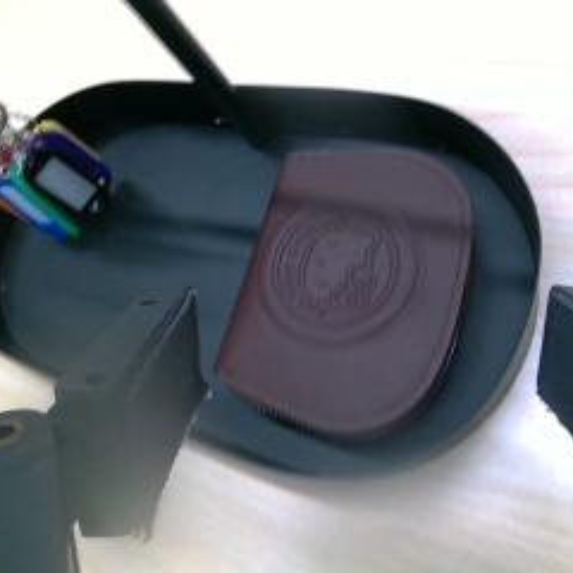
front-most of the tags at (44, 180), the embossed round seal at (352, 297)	the embossed round seal
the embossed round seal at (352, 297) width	0.06 meters
